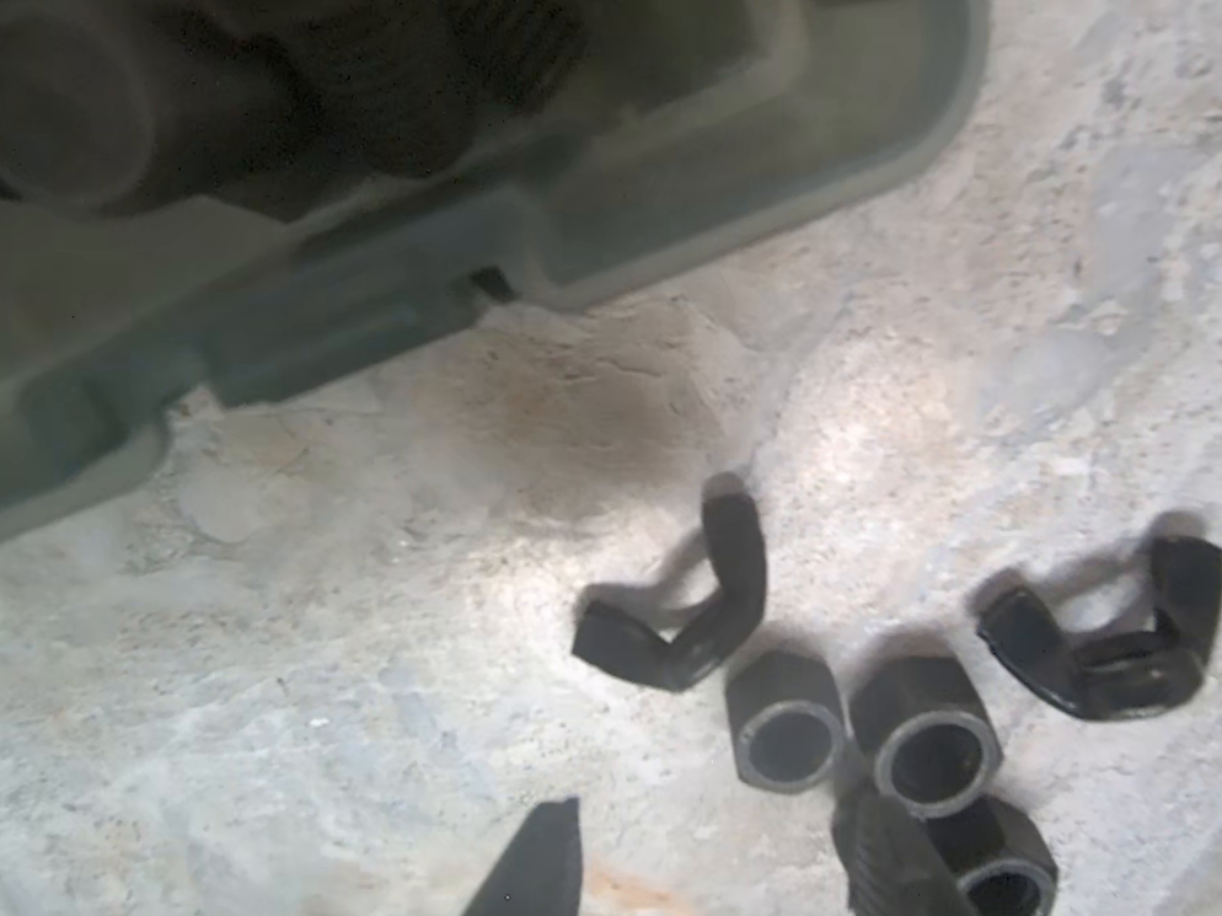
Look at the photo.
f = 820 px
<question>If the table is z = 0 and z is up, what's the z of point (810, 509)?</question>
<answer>~0 centimeters.</answer>
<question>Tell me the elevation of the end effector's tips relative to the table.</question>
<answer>~3 centimeters.</answer>
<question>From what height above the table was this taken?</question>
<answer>~11 centimeters.</answer>
